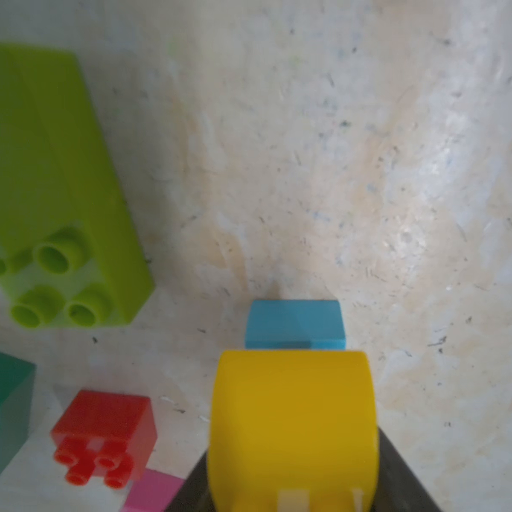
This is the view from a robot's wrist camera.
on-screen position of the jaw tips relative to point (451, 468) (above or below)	above
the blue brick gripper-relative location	left 0.002 m, up 0.034 m, forward 0.011 m
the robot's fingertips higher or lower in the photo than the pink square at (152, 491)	higher
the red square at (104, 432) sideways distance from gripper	left 0.076 m
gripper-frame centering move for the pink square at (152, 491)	left 0.076 m, down 0.081 m
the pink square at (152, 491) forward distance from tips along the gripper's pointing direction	0.025 m
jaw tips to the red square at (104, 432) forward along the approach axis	0.013 m
